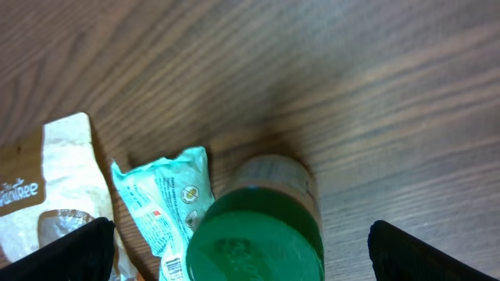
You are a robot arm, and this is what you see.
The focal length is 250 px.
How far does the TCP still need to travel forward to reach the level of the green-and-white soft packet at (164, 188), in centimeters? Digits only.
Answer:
7.4
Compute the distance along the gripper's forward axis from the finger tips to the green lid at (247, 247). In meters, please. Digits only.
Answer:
0.012
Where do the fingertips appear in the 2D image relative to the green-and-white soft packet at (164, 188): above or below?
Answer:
Below.
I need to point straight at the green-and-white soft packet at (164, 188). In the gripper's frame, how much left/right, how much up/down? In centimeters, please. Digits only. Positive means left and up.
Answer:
(5.8, -3.3)
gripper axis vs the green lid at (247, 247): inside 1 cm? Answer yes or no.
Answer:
No.
